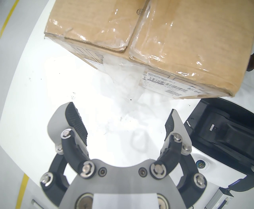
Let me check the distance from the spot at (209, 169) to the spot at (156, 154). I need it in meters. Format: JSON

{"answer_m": 0.463}

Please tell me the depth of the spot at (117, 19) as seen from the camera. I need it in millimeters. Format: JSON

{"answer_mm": 92}

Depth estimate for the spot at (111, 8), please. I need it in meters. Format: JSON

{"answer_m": 0.092}

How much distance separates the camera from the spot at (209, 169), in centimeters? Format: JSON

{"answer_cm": 46.0}

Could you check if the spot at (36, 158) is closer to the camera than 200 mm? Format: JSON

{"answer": false}

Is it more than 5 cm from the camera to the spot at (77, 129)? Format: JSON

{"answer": true}

